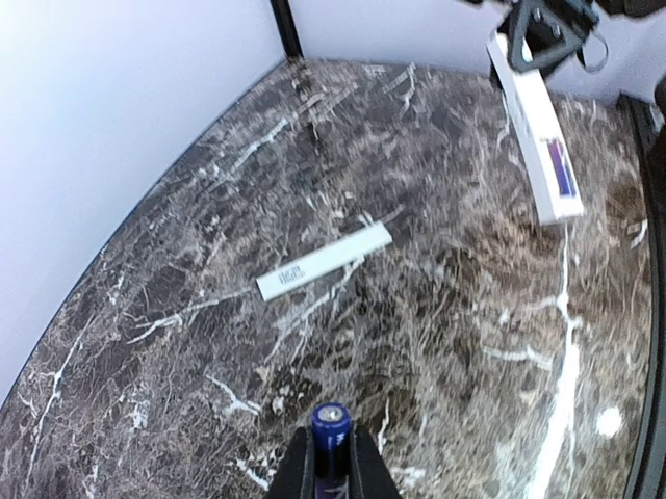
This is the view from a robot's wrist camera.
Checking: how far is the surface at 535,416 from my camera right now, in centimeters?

About 24.6 cm.

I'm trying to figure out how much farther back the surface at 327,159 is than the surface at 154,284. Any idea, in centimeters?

About 6.4 cm.

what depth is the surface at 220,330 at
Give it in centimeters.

About 36.1 cm.

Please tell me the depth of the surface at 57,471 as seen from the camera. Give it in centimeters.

About 28.6 cm.

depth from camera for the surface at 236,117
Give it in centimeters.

About 60.3 cm.

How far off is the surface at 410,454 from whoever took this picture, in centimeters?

About 25.6 cm.

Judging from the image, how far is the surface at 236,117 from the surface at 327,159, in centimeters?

About 23.3 cm.

